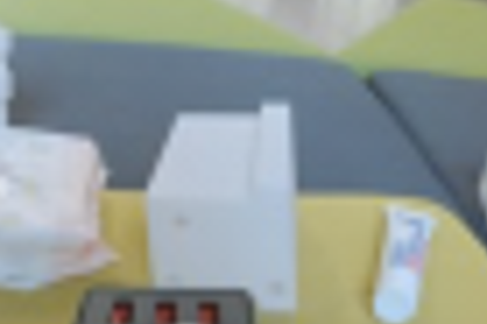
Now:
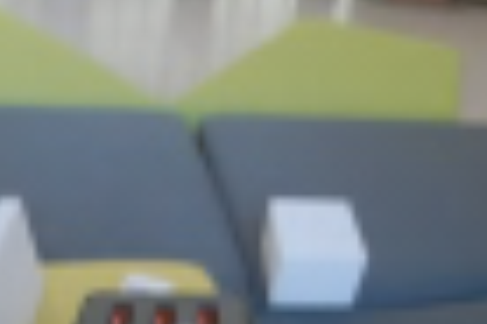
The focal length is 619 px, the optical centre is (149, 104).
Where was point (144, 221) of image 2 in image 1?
[351, 163]
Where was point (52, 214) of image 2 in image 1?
hidden
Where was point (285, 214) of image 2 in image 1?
out of view
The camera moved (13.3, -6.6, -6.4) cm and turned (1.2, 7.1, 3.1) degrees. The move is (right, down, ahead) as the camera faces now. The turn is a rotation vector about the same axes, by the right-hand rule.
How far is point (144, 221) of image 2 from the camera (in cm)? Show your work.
Same point in image 1: (351, 163)
Lens distortion: too large to triangulate
Depth by eye ≈ 66.4 cm
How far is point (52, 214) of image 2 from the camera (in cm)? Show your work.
Same point in image 1: hidden, so can't triangulate
Depth by eye ≈ 66.3 cm
